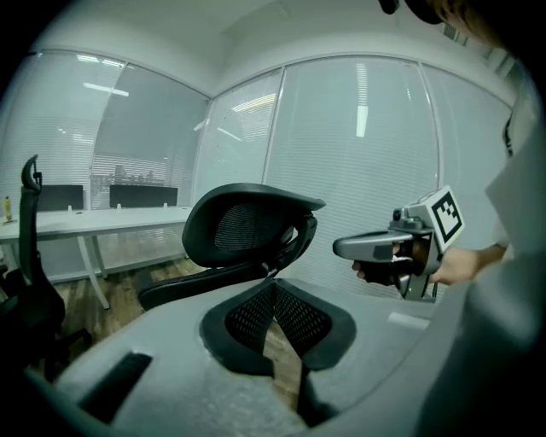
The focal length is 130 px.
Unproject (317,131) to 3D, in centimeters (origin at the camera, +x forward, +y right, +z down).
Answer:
(78.0, 31.2, -59.4)

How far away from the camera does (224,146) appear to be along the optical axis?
124.6 centimetres

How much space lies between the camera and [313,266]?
851mm

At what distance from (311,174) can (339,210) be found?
30.1 centimetres

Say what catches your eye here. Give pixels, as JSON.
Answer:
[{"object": "backrest", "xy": [248, 226]}]

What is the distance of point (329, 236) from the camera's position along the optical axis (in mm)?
790

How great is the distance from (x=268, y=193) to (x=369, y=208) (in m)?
0.763

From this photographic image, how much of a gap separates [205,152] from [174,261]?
1564mm

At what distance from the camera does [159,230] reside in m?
1.374

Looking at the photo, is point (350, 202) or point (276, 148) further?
point (276, 148)

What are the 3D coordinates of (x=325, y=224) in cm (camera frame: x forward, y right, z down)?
(80.2, 34.1, 5.5)

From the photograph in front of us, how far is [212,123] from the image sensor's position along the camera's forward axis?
1.377 metres

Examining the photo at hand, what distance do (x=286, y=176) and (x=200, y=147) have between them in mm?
1412

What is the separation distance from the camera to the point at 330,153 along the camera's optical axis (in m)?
0.753

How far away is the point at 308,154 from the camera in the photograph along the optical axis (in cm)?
82.9

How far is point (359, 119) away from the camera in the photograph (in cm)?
62.9

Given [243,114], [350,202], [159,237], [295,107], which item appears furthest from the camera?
[159,237]

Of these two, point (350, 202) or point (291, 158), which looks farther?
point (291, 158)
